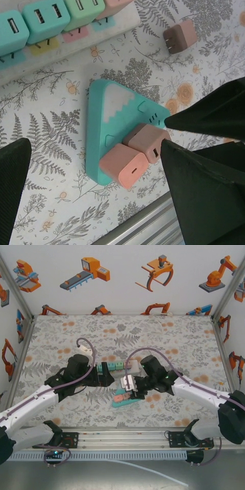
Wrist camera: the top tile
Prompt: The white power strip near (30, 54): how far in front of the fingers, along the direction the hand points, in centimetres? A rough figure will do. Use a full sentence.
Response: Along the tool axis, the white power strip near (30, 54) sits beyond the tool tip by 11 centimetres.

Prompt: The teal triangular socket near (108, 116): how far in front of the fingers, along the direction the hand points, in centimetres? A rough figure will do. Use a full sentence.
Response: Along the tool axis, the teal triangular socket near (108, 116) sits beyond the tool tip by 8 centimetres.

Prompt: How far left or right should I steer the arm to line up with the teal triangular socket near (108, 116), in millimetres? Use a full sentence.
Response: To be in line with the teal triangular socket near (108, 116), the fingertips should slide 17 millimetres to the right.

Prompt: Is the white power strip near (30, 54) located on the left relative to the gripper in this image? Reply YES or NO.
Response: YES

